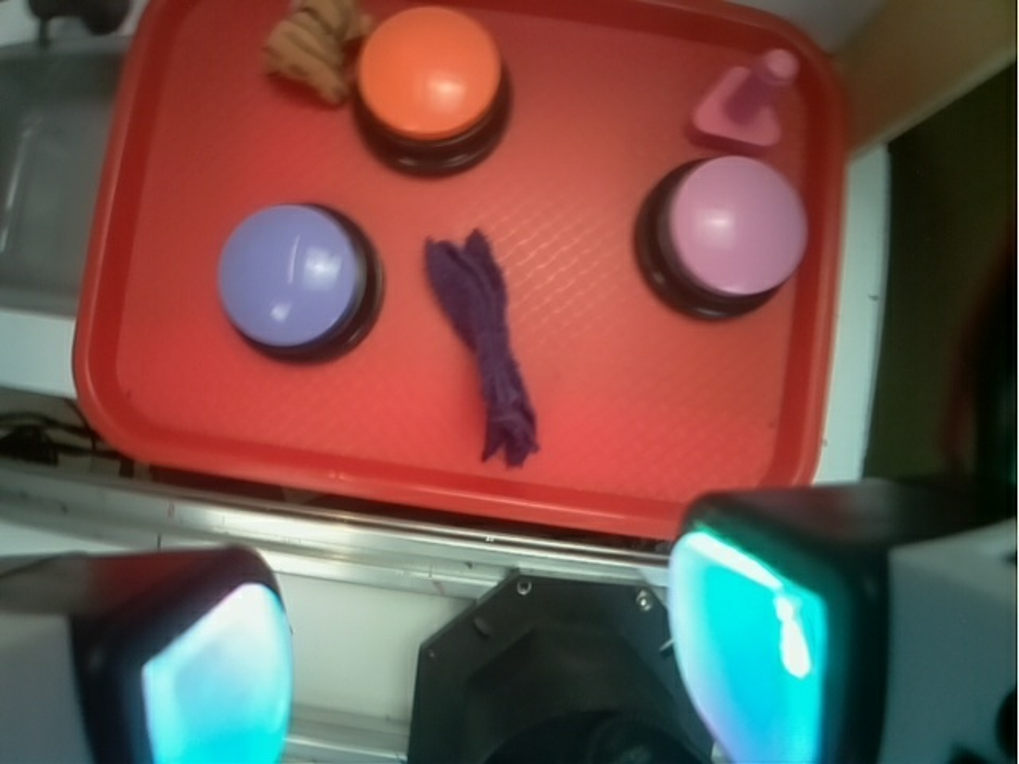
Could you tell me the width of the purple button at column 292, row 269?
A. 41mm
B. 112mm
C. 68mm
C. 68mm
Between the orange button at column 430, row 70 and the red tray at column 666, row 406, which is further from where the shot was taken?
A. the orange button
B. the red tray
B. the red tray
dist the red tray at column 666, row 406 to the purple button at column 292, row 269?
A. 113mm
B. 199mm
B. 199mm
